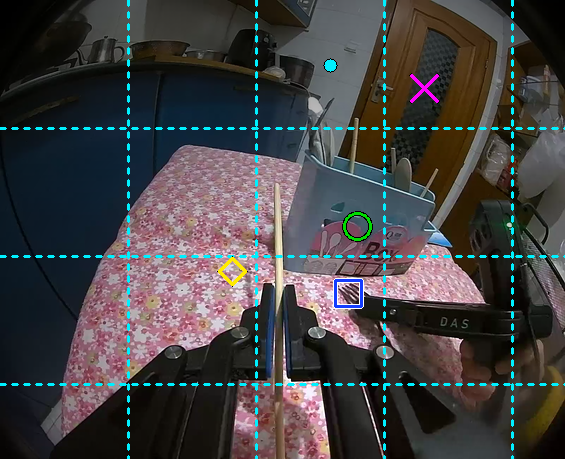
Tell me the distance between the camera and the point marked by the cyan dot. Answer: 112.2cm
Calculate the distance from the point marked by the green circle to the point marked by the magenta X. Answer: 142.6cm
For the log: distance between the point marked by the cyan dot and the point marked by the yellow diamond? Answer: 155.7cm
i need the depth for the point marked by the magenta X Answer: 90.8cm
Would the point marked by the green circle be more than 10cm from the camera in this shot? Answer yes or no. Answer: yes
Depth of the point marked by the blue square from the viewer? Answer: 20.9cm
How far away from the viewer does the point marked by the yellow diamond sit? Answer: 19.7cm
